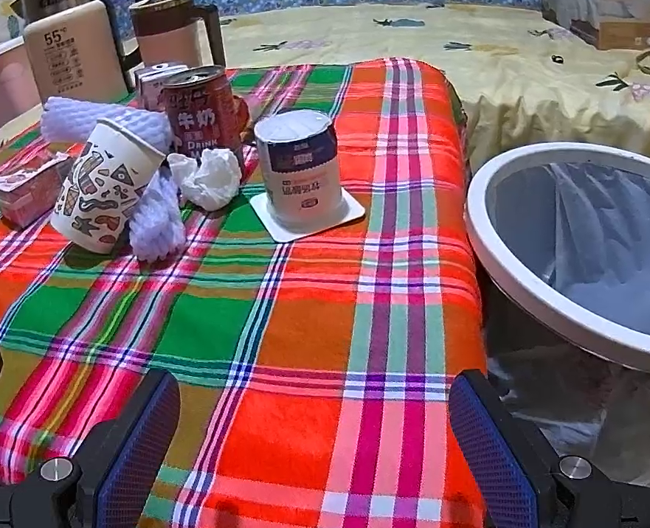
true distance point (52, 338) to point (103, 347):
3.7 centimeters
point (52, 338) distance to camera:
21.7 centimeters
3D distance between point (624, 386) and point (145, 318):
25.2 centimeters
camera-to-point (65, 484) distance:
6.6 centimeters
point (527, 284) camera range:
21.4 centimeters
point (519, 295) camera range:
21.8 centimeters
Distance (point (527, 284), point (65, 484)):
21.3 centimeters
